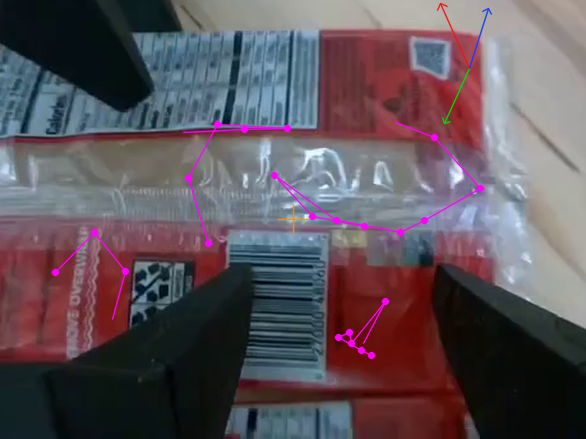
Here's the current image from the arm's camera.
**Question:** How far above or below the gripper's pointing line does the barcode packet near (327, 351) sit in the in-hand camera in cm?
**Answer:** Down by 1.6 cm.

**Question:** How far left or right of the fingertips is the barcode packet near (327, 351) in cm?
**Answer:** Left by 0.4 cm.

